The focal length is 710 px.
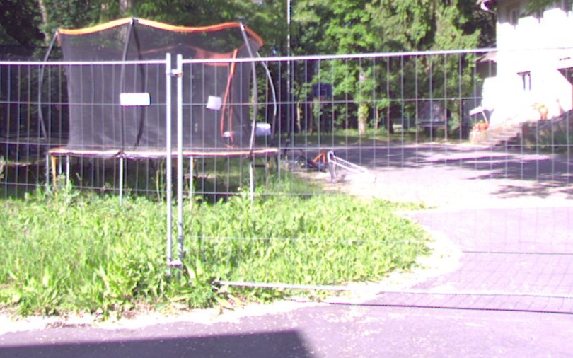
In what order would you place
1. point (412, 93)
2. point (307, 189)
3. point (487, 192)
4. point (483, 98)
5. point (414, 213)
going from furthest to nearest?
1. point (483, 98)
2. point (412, 93)
3. point (487, 192)
4. point (307, 189)
5. point (414, 213)

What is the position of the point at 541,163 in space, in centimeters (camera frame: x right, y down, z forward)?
(815, -58, 2369)

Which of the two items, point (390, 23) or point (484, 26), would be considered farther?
point (484, 26)

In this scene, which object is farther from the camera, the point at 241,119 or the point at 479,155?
the point at 479,155

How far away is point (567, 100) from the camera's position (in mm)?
33624

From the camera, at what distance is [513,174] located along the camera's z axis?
65.2ft

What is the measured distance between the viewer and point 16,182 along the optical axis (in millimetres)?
13200

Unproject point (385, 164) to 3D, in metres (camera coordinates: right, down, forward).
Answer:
(3.24, -0.52, 24.03)

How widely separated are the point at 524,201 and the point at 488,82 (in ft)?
98.3

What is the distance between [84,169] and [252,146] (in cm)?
735

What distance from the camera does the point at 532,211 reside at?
11119mm

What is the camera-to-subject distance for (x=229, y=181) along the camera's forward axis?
14.8 meters

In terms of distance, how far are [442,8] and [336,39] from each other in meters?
13.2

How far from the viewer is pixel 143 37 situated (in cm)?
2093

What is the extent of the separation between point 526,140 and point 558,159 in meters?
5.06

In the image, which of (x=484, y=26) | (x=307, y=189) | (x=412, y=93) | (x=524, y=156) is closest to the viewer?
(x=307, y=189)

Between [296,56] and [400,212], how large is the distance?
643 centimetres

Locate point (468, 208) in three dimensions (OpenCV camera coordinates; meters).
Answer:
(2.88, 0.42, 11.75)

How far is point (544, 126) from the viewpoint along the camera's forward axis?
3211cm

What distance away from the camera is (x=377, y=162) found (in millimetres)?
25084

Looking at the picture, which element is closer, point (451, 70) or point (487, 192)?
point (487, 192)

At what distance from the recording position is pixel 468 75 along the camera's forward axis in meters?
43.6

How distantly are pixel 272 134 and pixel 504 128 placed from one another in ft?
82.5
